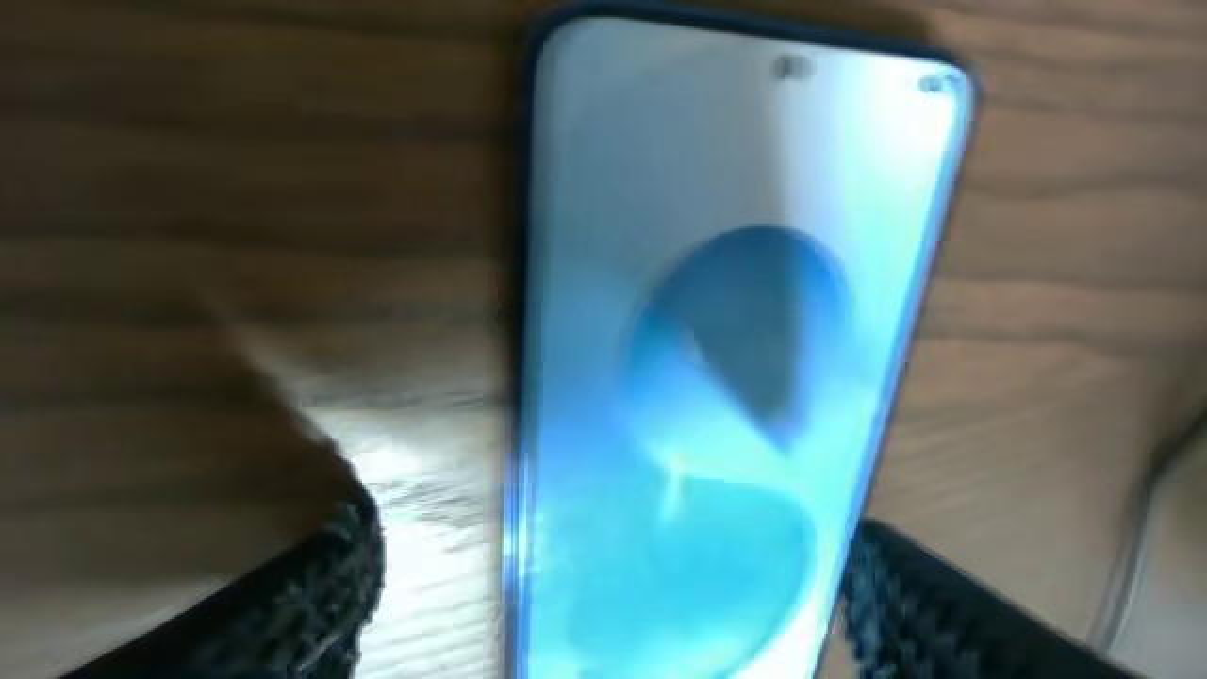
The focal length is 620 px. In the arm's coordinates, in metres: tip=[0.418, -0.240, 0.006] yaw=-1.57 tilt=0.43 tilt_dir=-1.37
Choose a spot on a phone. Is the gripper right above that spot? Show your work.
Phone: at (744, 142)
Spot straight below the gripper: (587, 534)
Offset right in the image ≈ 0.023 m
Offset up in the image ≈ 0.061 m
Image right, in the arm's axes = (cos(yaw), sin(yaw)) = (cos(-1.57), sin(-1.57)) = (0.001, -1.000)
Image up, in the arm's axes = (-sin(yaw), cos(yaw)) = (1.000, 0.001)
Move = offset right × image right + offset up × image up = 0.023 × (0.001, -1.000) + 0.061 × (1.000, 0.001) = (0.061, -0.023) m
New position = tip + move = (0.418, -0.240) + (0.061, -0.023) = (0.479, -0.263) m
Length of the move = √(0.061² + (-0.023)²) = 0.065 m
Lined up (within 0.02 m)? 0.065 ≥ 0.02, so no
